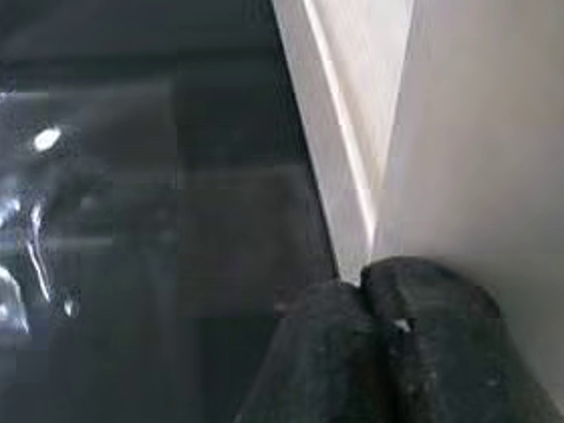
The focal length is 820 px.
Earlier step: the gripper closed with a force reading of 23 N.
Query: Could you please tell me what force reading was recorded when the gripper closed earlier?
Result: It was 23 N.
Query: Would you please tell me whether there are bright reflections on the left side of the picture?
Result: Yes, there are.
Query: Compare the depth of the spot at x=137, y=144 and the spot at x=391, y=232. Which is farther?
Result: the spot at x=137, y=144
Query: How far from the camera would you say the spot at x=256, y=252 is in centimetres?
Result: 19.5 centimeters
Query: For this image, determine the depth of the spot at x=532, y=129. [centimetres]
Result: 8.0 centimeters
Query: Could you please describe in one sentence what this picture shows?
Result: A blurry close-up shows two dark, rounded gripper fingers at the bottom, next to a glossy black surface with bright reflections on the left and pale, light grey surfaces on the right.
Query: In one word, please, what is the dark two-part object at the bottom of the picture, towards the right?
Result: Gripper
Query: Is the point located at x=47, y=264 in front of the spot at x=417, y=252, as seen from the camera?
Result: no
